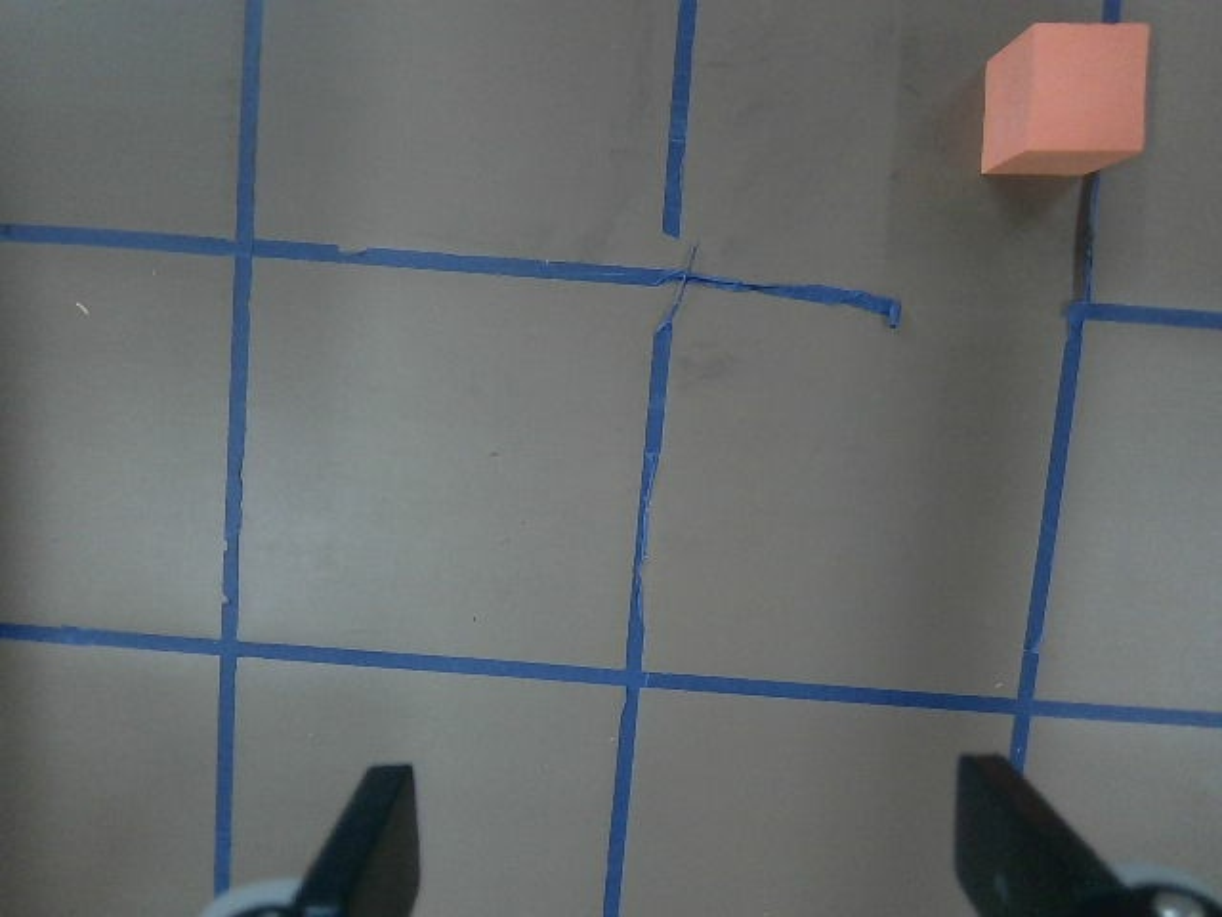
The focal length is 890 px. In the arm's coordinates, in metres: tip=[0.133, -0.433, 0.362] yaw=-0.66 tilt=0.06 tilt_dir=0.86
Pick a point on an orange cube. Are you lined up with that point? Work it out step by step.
Orange cube: at (1066, 85)
Where the gripper would land: (639, 532)
Offset right in the image ≈ 0.216 m
Offset up in the image ≈ 0.230 m
Image right, in the arm's axes = (cos(yaw), sin(yaw)) = (cos(-0.66), sin(-0.66)) = (0.790, -0.613)
Image up, in the arm's axes = (-sin(yaw), cos(yaw)) = (0.613, 0.790)
Move = offset right × image right + offset up × image up = 0.216 × (0.790, -0.613) + 0.230 × (0.613, 0.790) = (0.312, 0.049) m
Goal = tip + move = (0.133, -0.433) + (0.312, 0.049) = (0.445, -0.384) m
Length of the move = √(0.312² + 0.049²) = 0.316 m
Lined up (within 0.02 m)? 0.316 ≥ 0.02, so no
